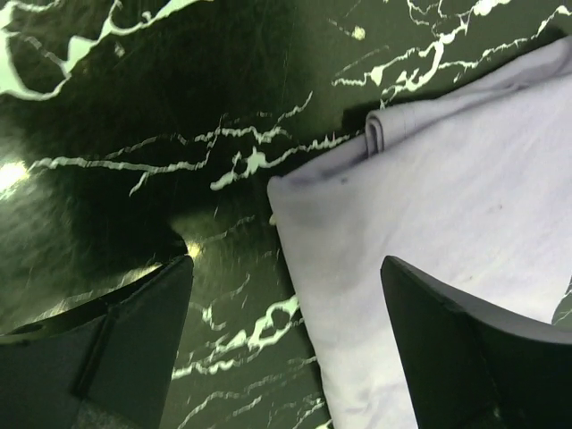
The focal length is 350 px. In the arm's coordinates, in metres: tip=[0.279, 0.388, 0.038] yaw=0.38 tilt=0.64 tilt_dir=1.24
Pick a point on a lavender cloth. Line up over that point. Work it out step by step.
Lavender cloth: pixel (466, 196)
Going straight down, the gripper lands at: (262, 240)
Gap right in the image ≈ 0.110 m
Gap up in the image ≈ 0.013 m
Image right, in the arm's axes = (cos(yaw), sin(yaw)) = (cos(0.38), sin(0.38)) = (0.929, 0.371)
Image up, in the arm's axes = (-sin(yaw), cos(yaw)) = (-0.371, 0.929)
Move = gap right × image right + gap up × image up = 0.110 × (0.929, 0.371) + 0.013 × (-0.371, 0.929) = (0.097, 0.053) m
New position = tip + move = (0.279, 0.388) + (0.097, 0.053) = (0.376, 0.441) m
Length of the move = √(0.097² + 0.053²) = 0.111 m
Lined up before moving (within 0.02 m)? 0.111 ≥ 0.02, so no
